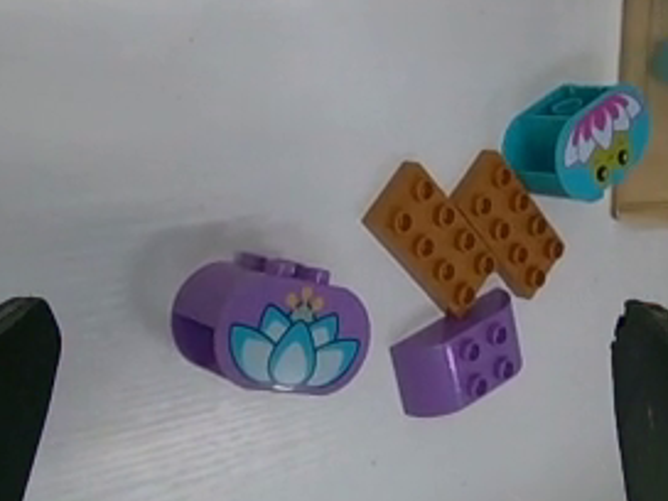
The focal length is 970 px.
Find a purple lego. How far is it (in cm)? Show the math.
Location: (450, 362)
Edges: (402, 391), (514, 329)
Apparent size = sqrt((514 - 402)**2 + (391 - 329)**2) = 128 px
Physical size ~ 5.4 cm
Distance from the camera = focal length * physical size / apparent size = 970 * 5.4 / 128 = 40.9 cm
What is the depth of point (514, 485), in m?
0.446
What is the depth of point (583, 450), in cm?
47.3
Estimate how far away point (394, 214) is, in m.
0.370
